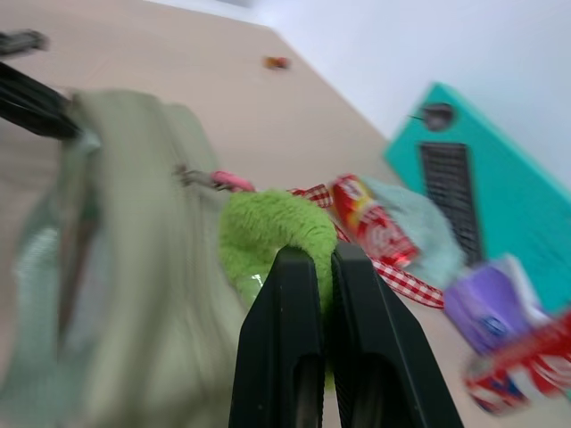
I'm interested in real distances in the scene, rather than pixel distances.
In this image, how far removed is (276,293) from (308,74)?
0.808 meters

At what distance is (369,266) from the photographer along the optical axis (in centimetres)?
7.8

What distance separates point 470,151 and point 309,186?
24.9 cm

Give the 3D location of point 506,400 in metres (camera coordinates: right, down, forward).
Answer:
(0.220, 0.183, 0.341)

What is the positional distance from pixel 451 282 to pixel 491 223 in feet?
0.404

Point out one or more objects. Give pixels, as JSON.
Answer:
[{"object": "pink clip", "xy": [231, 182]}]

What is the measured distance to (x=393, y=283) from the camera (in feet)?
1.423

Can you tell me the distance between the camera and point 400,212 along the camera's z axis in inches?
19.91

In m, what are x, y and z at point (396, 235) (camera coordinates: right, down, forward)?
(0.137, 0.026, 0.419)

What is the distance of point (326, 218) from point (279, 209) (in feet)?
0.047

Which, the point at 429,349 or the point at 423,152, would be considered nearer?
the point at 429,349

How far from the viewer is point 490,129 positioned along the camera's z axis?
50.4cm

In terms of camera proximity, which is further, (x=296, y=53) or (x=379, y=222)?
(x=296, y=53)

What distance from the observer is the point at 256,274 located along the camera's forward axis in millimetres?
112

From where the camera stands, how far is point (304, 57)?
2.794ft

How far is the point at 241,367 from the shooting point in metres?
0.061

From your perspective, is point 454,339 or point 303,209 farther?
point 454,339

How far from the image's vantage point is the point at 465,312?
412 millimetres
